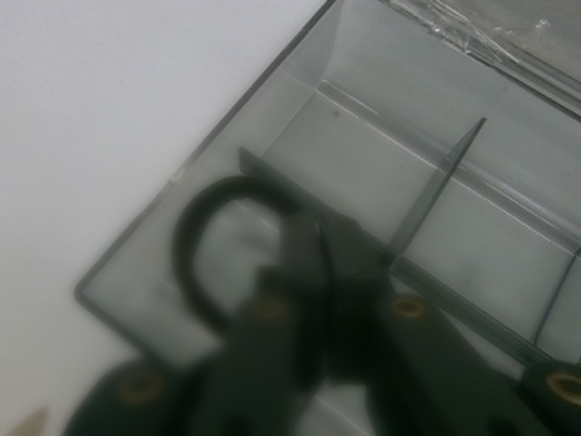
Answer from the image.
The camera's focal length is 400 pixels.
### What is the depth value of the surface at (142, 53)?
16.6 centimetres.

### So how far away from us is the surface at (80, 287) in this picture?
9.3 centimetres.

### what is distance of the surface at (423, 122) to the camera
15.8 centimetres.

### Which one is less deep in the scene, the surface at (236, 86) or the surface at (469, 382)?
The surface at (469, 382).

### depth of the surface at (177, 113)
15.9 centimetres.

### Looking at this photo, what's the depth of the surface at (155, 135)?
15.6 centimetres.

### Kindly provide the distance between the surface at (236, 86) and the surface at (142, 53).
4.4 centimetres.

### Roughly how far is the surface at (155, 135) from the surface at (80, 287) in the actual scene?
8.0 centimetres.

